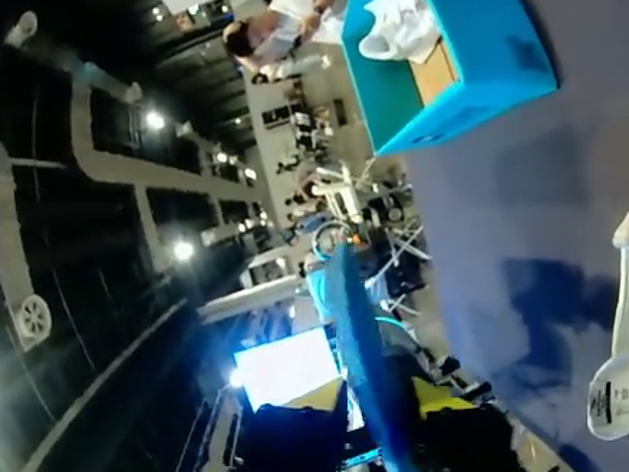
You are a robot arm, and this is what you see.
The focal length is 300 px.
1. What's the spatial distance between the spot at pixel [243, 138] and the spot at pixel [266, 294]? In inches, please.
155.7 inches
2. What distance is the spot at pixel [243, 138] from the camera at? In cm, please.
740.8 centimeters
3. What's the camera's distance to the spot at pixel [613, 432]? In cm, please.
9.5 centimeters
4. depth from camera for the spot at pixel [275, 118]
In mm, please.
6856 millimeters
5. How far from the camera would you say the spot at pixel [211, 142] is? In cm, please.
733.3 centimeters
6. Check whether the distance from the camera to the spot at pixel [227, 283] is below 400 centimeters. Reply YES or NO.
NO
